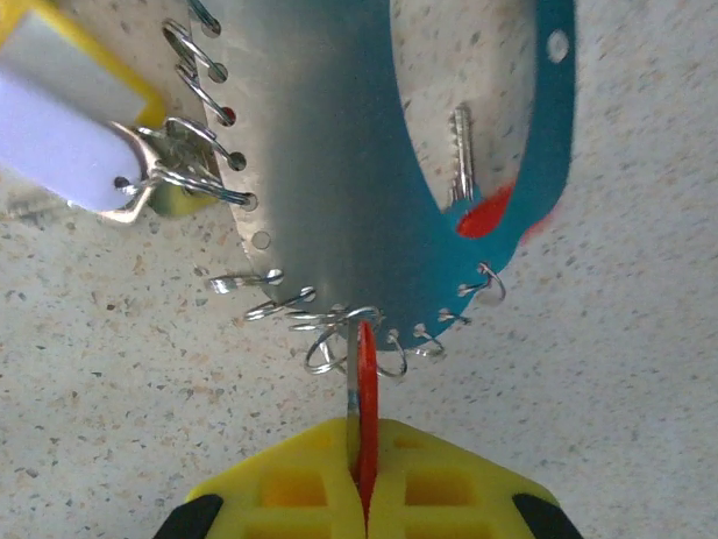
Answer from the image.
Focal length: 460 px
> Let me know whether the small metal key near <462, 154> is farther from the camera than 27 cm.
No
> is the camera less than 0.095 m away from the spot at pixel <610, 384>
No
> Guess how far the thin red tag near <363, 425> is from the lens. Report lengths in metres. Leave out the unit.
0.071
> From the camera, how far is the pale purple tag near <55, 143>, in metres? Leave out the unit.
0.107
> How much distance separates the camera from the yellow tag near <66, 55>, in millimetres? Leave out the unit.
114
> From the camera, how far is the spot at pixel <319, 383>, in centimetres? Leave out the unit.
16.6
